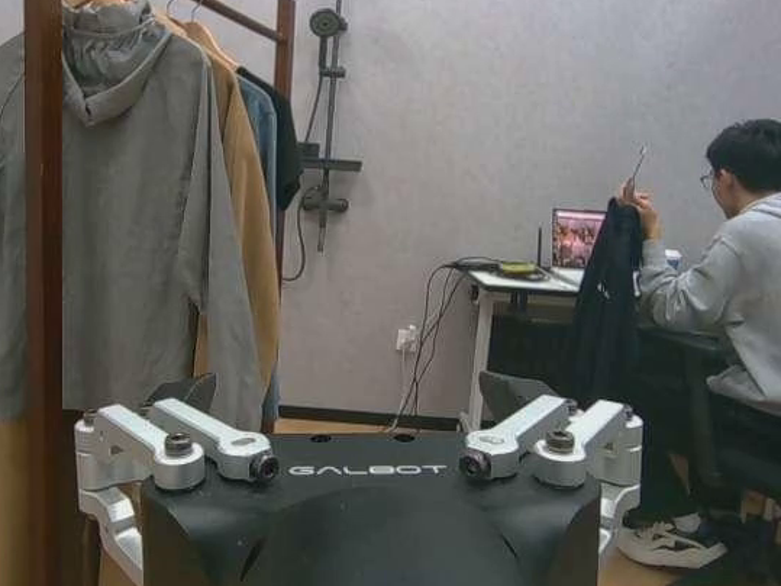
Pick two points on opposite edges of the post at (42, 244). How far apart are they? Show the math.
True size ~ 4.9 cm
Opposite edges: (27, 245), (61, 244)
Size in the image = sqrt((61 - 27)**2 + (245 - 244)**2) = 34 px
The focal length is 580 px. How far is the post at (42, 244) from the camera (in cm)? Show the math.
Depth = focal length * true size / size in the image = 580 * 4.9 / 34 = 83.6 cm
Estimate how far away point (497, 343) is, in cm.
220.9
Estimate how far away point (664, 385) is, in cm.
160.2
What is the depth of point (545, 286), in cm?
192.7
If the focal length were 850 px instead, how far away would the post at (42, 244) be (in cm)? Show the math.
Depth = focal length * true size / size in the image = 850 * 4.9 / 34 = 122.5 cm
